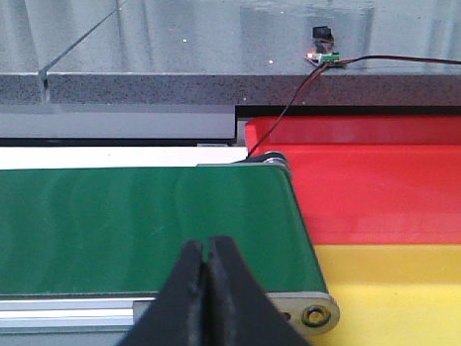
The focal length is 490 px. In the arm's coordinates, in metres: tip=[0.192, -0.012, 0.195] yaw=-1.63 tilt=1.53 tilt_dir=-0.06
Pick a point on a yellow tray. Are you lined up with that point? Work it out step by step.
Yellow tray: at (431, 308)
Going straight down, the gripper lands: below the image
Gap right in the image ≈ 0.147 m
Gap up in the image ≈ 0.181 m
Image right, in the arm's axes = (cos(yaw), sin(yaw)) = (cos(-1.63), sin(-1.63)) = (-0.059, -0.998)
Image up, in the arm's axes = (-sin(yaw), cos(yaw)) = (0.998, -0.059)
Move = gap right · image right + gap up · image up = 0.147 · (-0.059, -0.998) + 0.181 · (0.998, -0.059) = (0.172, -0.157) m
Goal = tip + move = (0.192, -0.012) + (0.172, -0.157) = (0.364, -0.169) m
Distance to move = √(0.172² + (-0.157)²) = 0.233 m
Lined up (within 0.02 m)? 0.233 ≥ 0.02, so no
